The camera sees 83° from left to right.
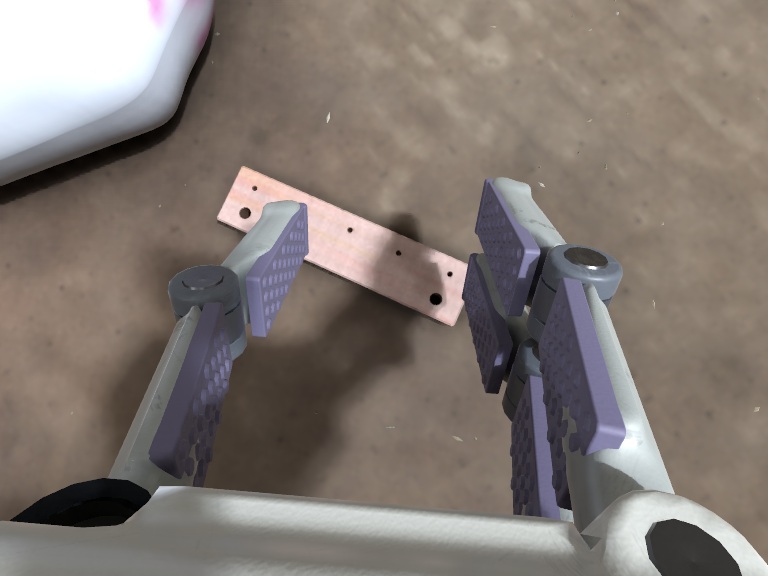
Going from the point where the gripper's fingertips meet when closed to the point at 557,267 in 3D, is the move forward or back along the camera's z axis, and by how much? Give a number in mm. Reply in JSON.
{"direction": "back", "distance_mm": 44}

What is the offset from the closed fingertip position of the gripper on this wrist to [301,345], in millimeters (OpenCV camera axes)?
(-40, 36, 73)

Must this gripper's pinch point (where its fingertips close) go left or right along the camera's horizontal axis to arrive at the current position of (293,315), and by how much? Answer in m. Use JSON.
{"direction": "left", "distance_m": 0.044}

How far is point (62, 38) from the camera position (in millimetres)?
147

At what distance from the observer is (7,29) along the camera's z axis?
0.142m

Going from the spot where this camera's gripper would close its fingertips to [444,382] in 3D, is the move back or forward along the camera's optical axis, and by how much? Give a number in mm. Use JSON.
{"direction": "forward", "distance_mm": 67}

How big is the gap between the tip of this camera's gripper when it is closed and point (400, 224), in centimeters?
7.8

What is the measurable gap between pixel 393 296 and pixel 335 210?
4.7 centimetres

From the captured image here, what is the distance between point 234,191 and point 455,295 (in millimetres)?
112

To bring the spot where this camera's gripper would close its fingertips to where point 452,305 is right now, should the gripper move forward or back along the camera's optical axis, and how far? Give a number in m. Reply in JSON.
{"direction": "forward", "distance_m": 0.059}

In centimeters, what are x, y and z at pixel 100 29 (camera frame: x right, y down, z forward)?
(-9.9, -9.1, 15.1)

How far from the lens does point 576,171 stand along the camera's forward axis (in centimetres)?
20.1

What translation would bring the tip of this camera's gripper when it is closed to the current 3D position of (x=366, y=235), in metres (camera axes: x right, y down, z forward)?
(-0.009, -0.015, 0.064)

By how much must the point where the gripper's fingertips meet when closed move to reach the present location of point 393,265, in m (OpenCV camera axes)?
(0.003, -0.001, 0.062)

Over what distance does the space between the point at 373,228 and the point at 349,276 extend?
2.4 cm

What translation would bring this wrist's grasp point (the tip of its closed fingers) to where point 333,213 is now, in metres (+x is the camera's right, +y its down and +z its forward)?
(-0.024, -0.025, 0.066)

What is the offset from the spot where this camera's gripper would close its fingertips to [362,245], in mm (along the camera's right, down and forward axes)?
(-11, -11, 64)

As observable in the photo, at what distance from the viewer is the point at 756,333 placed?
0.621ft

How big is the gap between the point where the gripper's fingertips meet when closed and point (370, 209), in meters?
0.082

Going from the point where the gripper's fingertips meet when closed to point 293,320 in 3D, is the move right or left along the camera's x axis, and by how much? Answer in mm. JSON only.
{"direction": "left", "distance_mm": 44}
